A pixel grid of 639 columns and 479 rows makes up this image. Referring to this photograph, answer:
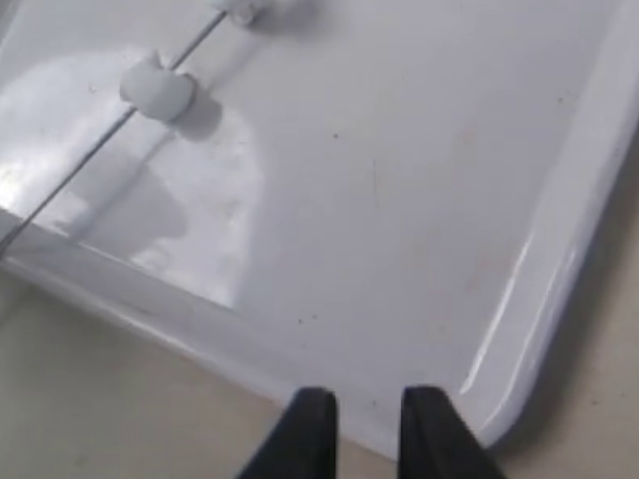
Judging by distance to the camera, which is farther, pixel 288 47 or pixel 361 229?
pixel 288 47

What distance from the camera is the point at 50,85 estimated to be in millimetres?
312

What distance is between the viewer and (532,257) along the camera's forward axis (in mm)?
230

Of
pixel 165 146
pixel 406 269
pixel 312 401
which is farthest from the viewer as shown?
pixel 165 146

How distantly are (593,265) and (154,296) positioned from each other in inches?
5.71

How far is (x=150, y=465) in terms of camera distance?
10.38 inches

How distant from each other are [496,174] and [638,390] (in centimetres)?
7.6

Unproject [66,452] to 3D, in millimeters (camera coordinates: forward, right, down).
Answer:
(276, -86, 72)

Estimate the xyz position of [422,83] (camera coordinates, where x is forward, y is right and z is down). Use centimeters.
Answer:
(25.8, 3.4, -5.1)

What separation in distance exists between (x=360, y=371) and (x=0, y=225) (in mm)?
150

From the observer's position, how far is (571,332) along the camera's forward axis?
0.223 meters

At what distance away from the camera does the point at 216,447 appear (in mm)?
257

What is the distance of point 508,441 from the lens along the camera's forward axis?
22.3 centimetres

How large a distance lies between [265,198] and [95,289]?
68 millimetres

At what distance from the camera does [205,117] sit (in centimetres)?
28.5

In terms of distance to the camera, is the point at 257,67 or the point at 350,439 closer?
the point at 350,439

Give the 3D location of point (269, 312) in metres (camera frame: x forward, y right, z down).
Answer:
(0.259, -0.016, 0.024)

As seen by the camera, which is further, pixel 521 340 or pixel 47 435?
pixel 47 435

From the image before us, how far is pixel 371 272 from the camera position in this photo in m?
0.250

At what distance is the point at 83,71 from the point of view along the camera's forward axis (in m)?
0.308

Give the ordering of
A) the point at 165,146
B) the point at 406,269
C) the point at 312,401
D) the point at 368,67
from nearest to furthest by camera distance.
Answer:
the point at 312,401
the point at 406,269
the point at 368,67
the point at 165,146

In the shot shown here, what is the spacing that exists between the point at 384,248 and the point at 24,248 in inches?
5.32

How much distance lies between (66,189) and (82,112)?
3.0 cm
